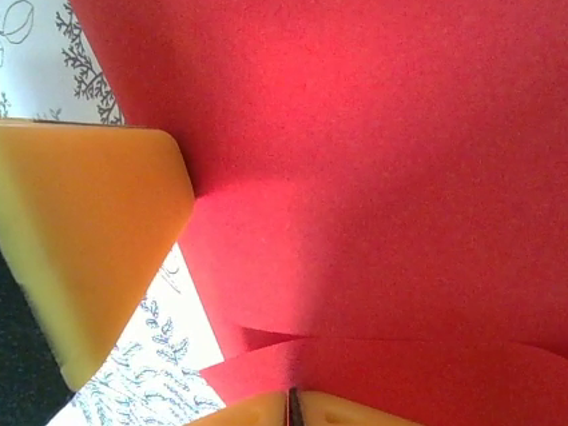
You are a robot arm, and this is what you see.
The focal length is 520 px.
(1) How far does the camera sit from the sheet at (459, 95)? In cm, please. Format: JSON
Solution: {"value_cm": 5.4}
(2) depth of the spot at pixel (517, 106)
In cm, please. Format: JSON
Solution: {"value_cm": 5.0}
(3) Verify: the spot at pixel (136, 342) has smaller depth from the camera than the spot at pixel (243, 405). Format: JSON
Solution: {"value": false}
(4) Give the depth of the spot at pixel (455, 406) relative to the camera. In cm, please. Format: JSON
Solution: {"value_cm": 6.7}
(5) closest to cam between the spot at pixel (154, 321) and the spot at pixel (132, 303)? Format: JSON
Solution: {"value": "spot at pixel (132, 303)"}
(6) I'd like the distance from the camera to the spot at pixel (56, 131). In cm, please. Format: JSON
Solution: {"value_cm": 6.4}
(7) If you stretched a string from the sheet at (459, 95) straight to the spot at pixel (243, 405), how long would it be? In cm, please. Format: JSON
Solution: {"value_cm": 5.7}
